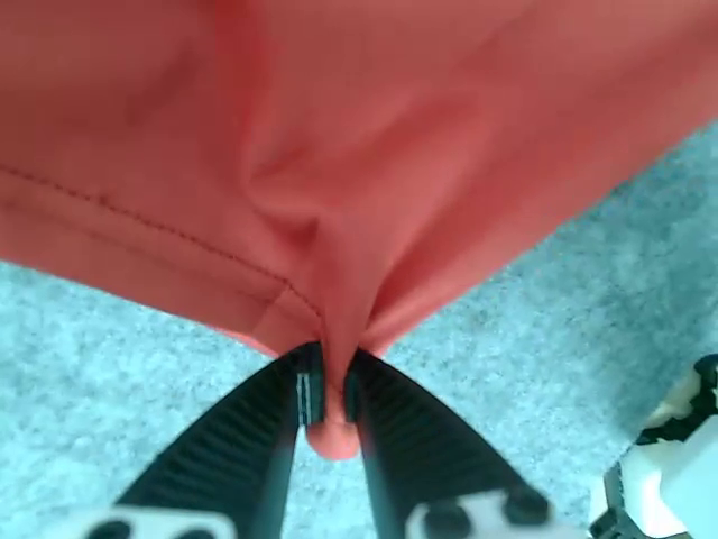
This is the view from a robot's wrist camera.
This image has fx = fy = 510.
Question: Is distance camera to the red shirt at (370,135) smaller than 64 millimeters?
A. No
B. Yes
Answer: A

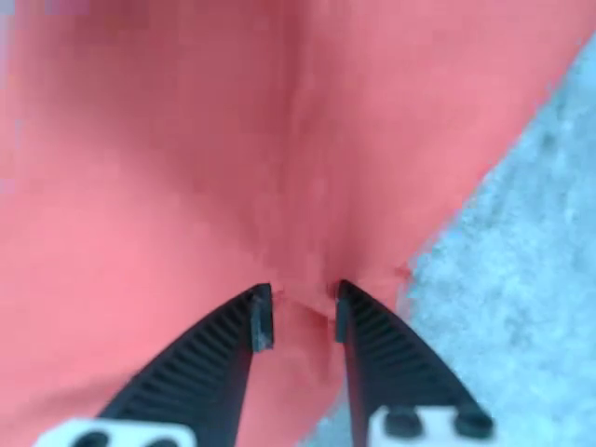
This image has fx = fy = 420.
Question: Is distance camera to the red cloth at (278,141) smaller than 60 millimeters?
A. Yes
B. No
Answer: B

